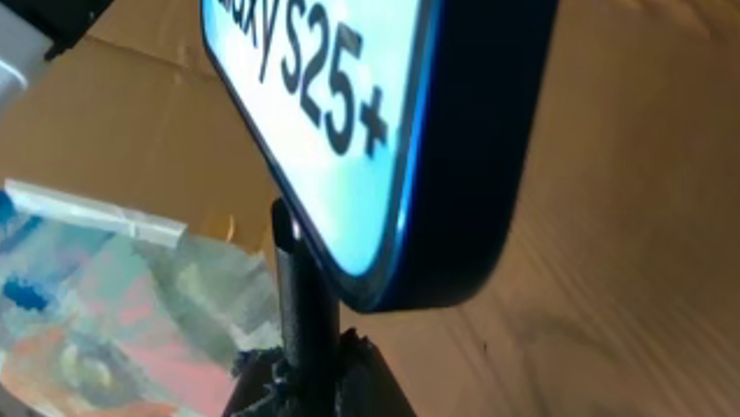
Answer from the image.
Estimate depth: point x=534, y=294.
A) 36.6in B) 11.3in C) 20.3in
C) 20.3in
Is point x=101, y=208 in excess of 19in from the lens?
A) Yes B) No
A) Yes
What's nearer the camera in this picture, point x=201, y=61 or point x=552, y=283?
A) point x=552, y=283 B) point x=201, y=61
A) point x=552, y=283
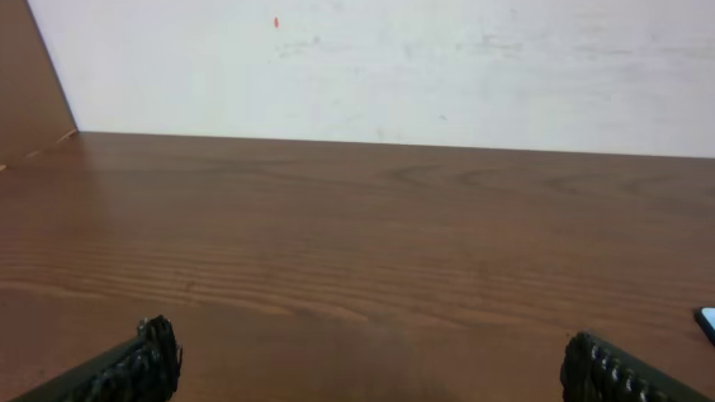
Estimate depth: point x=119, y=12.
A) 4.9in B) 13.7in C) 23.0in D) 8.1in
C) 23.0in
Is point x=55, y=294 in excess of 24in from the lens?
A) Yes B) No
B) No
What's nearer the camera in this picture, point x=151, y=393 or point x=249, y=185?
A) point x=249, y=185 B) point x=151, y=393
B) point x=151, y=393
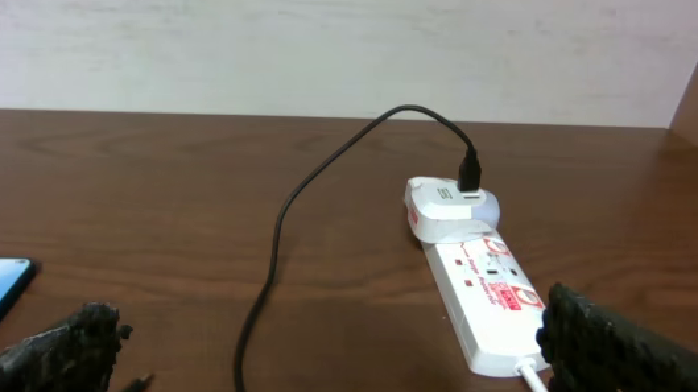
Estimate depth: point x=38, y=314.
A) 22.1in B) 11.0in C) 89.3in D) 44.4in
B) 11.0in
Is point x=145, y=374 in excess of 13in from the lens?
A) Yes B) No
B) No
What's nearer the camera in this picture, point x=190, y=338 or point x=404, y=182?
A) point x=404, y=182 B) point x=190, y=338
B) point x=190, y=338
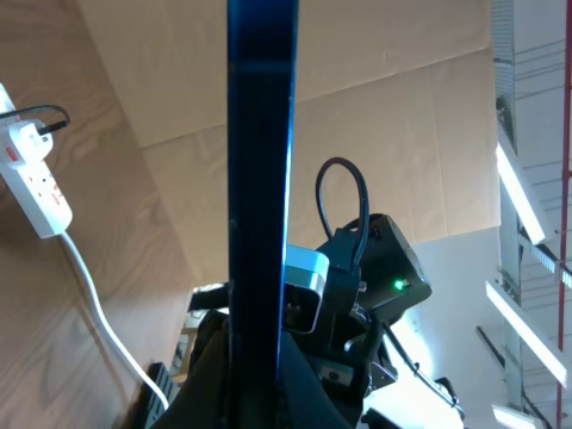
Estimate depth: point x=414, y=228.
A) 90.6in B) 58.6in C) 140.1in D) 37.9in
D) 37.9in
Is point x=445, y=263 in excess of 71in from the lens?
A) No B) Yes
B) Yes
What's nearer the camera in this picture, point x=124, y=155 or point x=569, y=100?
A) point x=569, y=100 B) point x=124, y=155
B) point x=124, y=155
